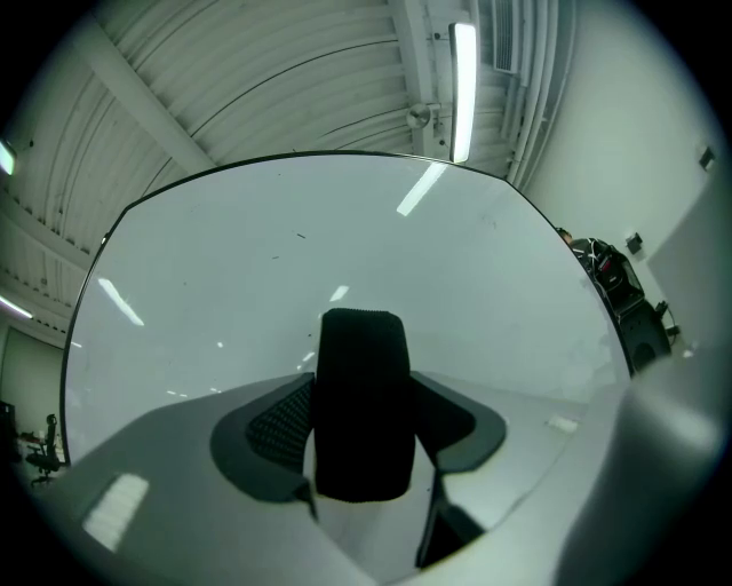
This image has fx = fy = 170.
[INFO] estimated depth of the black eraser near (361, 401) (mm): 83
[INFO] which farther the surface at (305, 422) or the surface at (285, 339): surface at (285, 339)
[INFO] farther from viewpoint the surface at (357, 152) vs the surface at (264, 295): surface at (357, 152)
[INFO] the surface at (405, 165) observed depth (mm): 306
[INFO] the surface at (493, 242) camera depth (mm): 228
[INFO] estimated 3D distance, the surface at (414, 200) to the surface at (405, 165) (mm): 143
